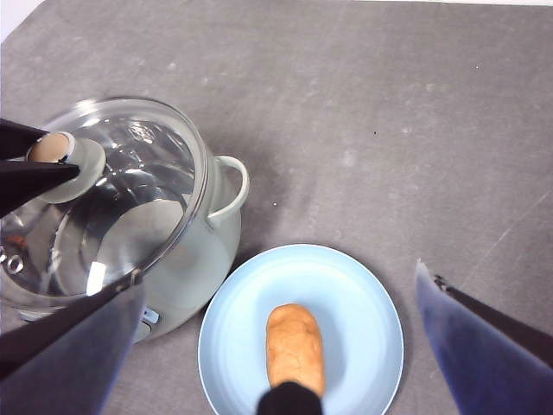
**Question:** From the wrist camera view, how far is the plate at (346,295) from the fingertips? Give it in metres.
**Answer:** 0.297 meters

**Question:** In gripper-forward terms, how far away is the lid from the tips? Give it in metres.
**Answer:** 0.343 meters

**Question:** Determine if the end effector, advanced 0.3 meters along its pointing direction, would still be short of the potato. Answer yes or no.
**Answer:** no

**Question:** How big is the sideways gap from the hand to the potato, and which way? Give it in metres.
**Answer:** right 0.010 meters

**Question:** side-to-side offset of the lid from fingertips
Give it in metres.
**Answer:** left 0.213 meters

